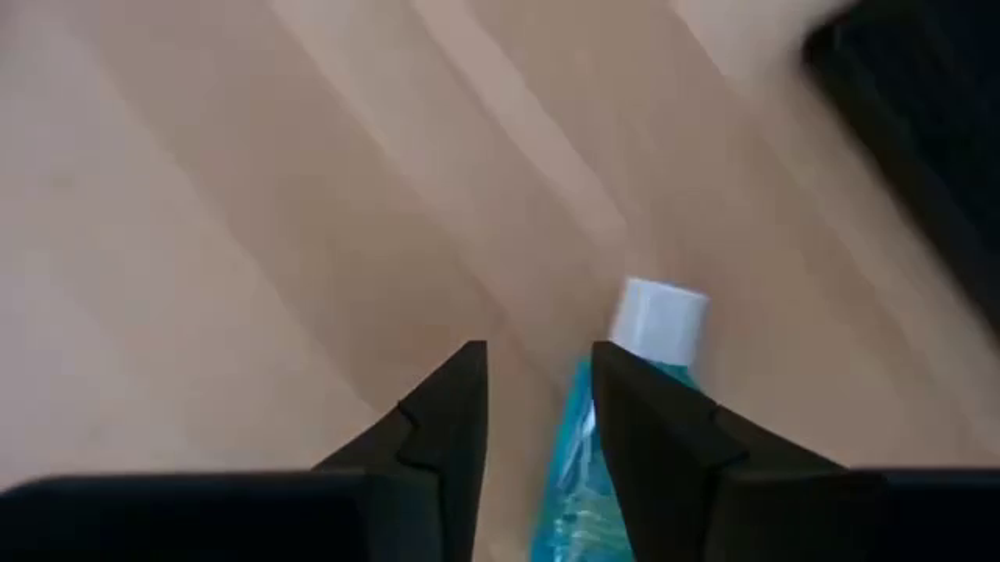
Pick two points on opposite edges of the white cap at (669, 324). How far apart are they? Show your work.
Actual size ≈ 2.4 cm
Edges: (617, 312), (699, 332)
Size in the image = √((699 - 617)² + (332 - 312)²) = 84 px
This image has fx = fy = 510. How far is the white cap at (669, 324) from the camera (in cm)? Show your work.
Distance from the camera = focal length × actual size / size in the image = 510 × 2.4 / 84 = 14.6 cm
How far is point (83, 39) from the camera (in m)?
0.145
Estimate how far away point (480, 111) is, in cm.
14.7
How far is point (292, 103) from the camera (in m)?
0.147
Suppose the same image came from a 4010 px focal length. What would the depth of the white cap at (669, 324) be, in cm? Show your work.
Distance from the camera = focal length × actual size / size in the image = 4010 × 2.4 / 84 = 114.6 cm
